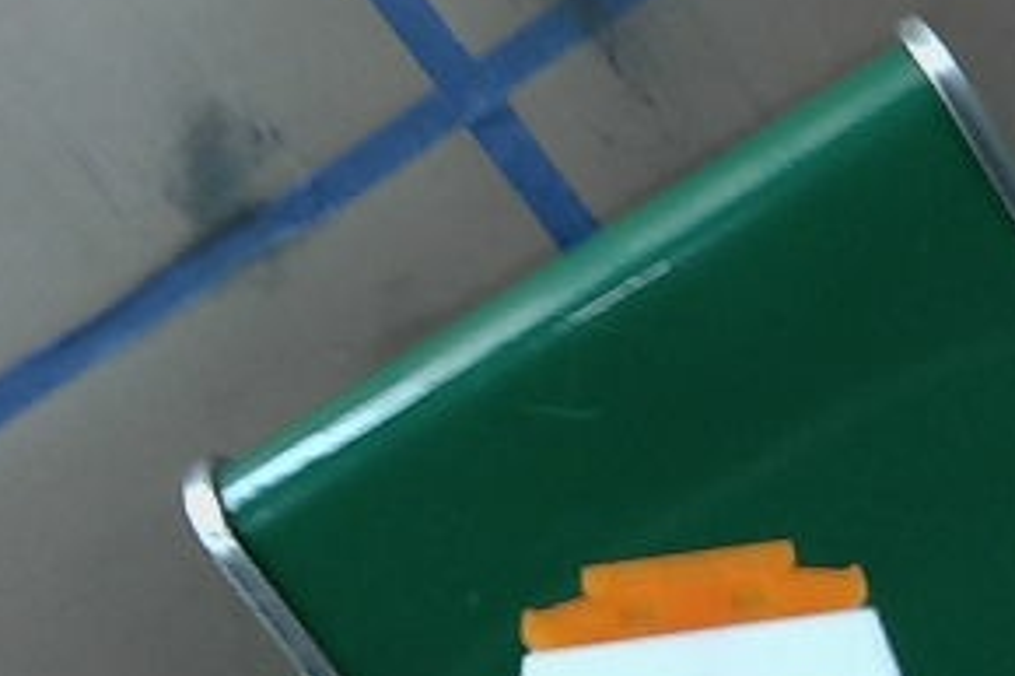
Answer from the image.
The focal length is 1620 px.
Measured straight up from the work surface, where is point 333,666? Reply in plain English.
Measured up from the work surface, point 333,666 is at 0.072 metres.
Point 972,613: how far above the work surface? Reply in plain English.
Measured up from the work surface, point 972,613 is at 0.069 metres.
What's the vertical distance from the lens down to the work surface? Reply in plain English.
The camera is 0.349 metres above the work surface.
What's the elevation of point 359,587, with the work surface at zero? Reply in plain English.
Measured up from the work surface, point 359,587 is at 0.070 metres.
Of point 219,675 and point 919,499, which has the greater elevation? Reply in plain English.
The one that's higher is point 919,499.
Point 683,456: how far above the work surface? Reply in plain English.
Relative to the work surface, the height of point 683,456 is 0.069 metres.
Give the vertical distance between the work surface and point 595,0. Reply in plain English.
Relative to the work surface, the height of point 595,0 is 0.000 metres.
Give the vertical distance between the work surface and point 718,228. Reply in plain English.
Relative to the work surface, the height of point 718,228 is 0.069 metres.
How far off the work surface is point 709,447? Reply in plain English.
Relative to the work surface, the height of point 709,447 is 0.069 metres.
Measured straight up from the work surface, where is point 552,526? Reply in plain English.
Relative to the work surface, the height of point 552,526 is 0.069 metres.
